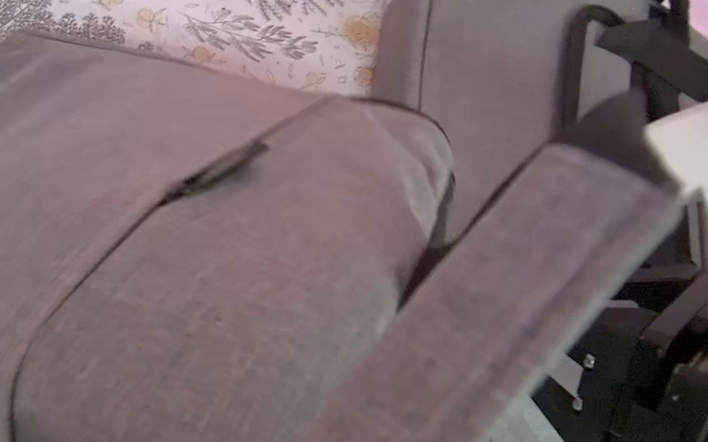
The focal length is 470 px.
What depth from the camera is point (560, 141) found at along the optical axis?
0.073m

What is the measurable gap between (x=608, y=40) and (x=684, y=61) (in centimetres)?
5.7

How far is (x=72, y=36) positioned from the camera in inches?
11.65

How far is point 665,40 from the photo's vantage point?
1.402ft

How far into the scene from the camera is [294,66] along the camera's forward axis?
0.378m

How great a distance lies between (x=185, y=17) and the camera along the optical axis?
350mm

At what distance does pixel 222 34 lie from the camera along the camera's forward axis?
1.179 ft

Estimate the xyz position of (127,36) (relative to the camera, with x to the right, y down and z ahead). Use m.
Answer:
(-0.164, -0.125, 0.325)

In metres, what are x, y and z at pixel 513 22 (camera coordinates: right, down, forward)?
(0.110, -0.134, 0.395)

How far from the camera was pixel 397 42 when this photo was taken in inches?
14.94

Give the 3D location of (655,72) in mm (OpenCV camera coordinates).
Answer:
(218, -101, 426)

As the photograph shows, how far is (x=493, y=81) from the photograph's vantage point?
14.63 inches

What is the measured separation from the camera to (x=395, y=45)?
0.377m
